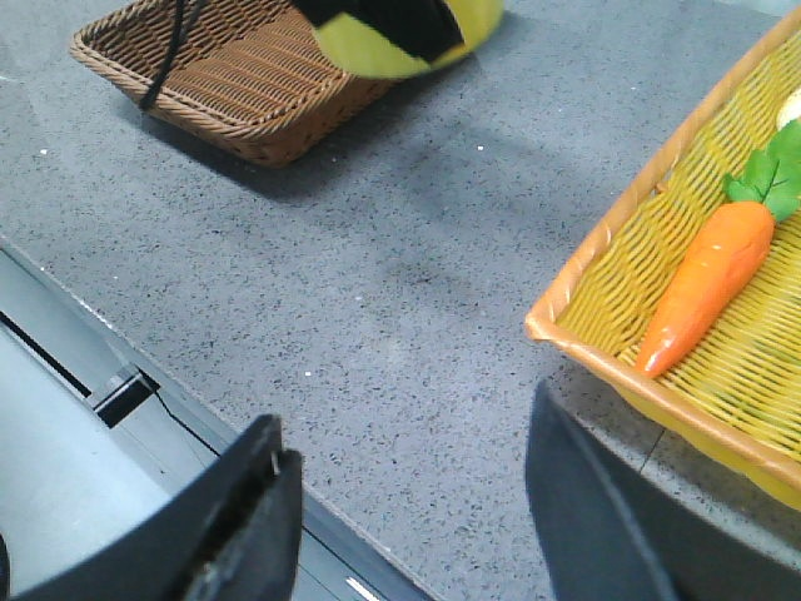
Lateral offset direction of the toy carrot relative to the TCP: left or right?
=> Pretty sure it's right.
